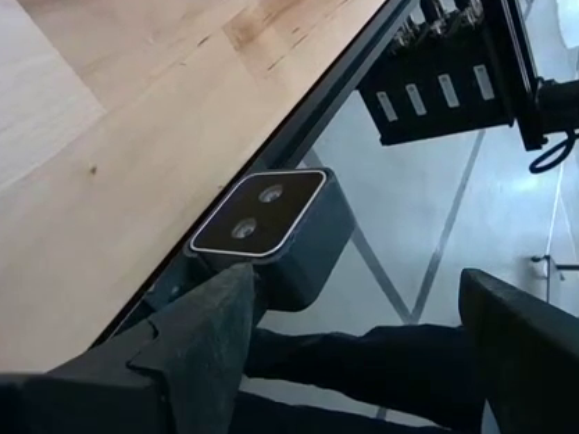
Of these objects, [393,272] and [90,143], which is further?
[393,272]

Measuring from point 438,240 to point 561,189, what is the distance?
2.811 metres

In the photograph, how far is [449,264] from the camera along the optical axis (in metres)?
2.373

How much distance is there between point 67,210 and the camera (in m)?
0.146

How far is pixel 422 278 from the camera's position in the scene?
2.122m

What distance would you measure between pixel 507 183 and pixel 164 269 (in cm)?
345.4

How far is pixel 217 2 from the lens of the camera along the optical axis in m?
0.197

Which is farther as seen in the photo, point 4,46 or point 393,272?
point 393,272

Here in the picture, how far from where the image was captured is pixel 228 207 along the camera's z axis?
0.569 feet

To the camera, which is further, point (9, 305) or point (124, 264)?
point (124, 264)

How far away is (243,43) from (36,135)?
0.102 meters

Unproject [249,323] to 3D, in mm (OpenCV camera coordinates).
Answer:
(-9, 24, 104)

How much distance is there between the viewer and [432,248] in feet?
7.269

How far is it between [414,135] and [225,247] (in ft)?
1.624

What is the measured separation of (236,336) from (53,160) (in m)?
0.091

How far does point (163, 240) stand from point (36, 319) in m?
0.048

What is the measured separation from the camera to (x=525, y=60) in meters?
0.510

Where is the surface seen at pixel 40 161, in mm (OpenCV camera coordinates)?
(-75, -17, 141)

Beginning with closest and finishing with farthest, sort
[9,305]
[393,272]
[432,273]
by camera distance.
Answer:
[9,305]
[393,272]
[432,273]

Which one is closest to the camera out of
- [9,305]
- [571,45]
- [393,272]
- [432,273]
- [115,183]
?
[9,305]

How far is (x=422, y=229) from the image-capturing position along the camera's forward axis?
7.046ft

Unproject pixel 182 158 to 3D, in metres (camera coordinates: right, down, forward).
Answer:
(-0.042, -0.023, 0.179)

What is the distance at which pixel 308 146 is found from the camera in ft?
0.778
